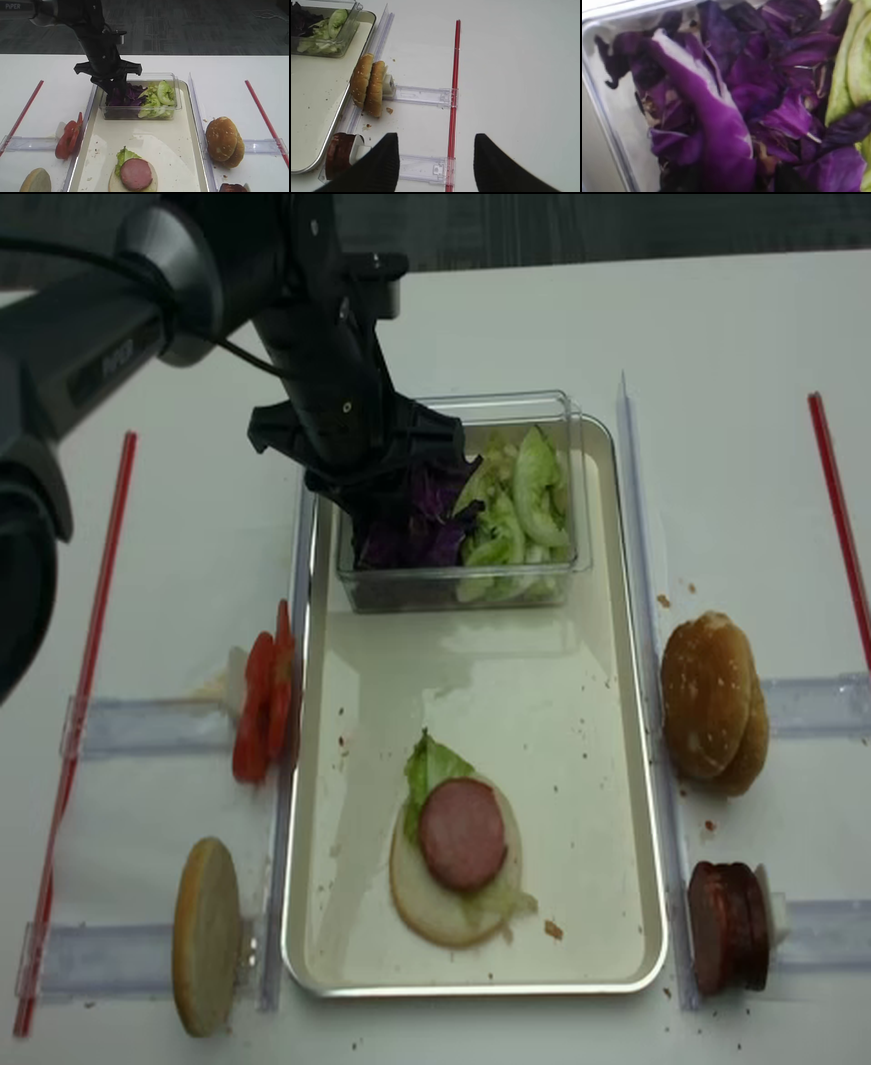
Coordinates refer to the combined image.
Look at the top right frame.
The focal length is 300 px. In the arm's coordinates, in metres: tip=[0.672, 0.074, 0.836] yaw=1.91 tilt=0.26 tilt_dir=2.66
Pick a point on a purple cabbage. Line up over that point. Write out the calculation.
Purple cabbage: at (721, 126)
Going straight down, the gripper lands at: (737, 186)
Error right in the picture ≈ -0.007 m
Error up in the picture ≈ 0.026 m
Picture right, in the arm's axes = (cos(yaw), sin(yaw)) = (cos(1.91), sin(1.91)) = (-0.333, 0.943)
Picture up, in the arm's axes = (-sin(yaw), cos(yaw)) = (-0.943, -0.333)
Move = error right * picture right + error up * picture up = -0.007 * (-0.333, 0.943) + 0.026 * (-0.943, -0.333) = (-0.022, -0.015) m
New position = tip + move = (0.672, 0.074) + (-0.022, -0.015) = (0.650, 0.059) m
Length of the move = sqrt((-0.022)^2 + (-0.015)^2) = 0.027 m
Lined up before moving (within 0.02 m)? 0.027 >= 0.02, so no
